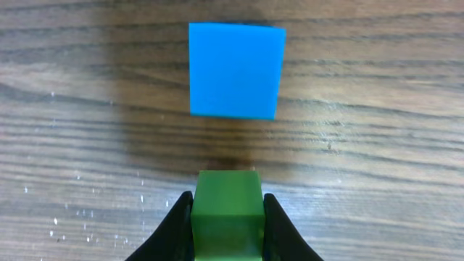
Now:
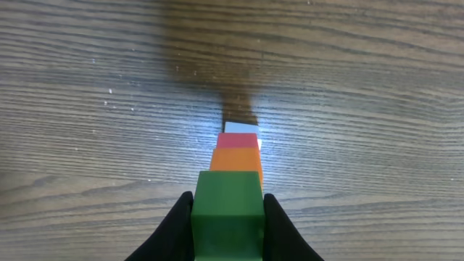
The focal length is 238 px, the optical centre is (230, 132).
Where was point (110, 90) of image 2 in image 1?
[55, 221]
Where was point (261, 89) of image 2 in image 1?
hidden
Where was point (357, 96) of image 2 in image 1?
[394, 228]
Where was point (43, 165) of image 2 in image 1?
out of view
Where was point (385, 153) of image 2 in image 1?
out of view
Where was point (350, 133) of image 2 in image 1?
out of view
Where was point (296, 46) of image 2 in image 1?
[309, 174]
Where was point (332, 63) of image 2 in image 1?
[360, 192]
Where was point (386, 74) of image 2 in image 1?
[437, 203]
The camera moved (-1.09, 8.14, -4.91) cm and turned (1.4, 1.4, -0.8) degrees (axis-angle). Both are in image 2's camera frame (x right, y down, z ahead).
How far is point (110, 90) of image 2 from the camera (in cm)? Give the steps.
In image 1: (55, 221)
Lens distortion: small
Without the rotation = (55, 221) rotated by (-1.4, -1.4, 0.8) degrees = (43, 227)
Shift in y = 227 - 90 = 137 px
Pixels from centre = 227 - 132 = 95 px
Depth = (focal length * move down - pixels from centre * move ahead) / shift = (238 * 8.14 - 95 * (-4.91)) / 137 = (1937.32 - (-466.45)) / 137 = 2403.77 / 137 = 17.5 cm
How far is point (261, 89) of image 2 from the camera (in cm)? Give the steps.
In image 1: hidden, so can't triangulate
Depth by eye ~ 17.4 cm
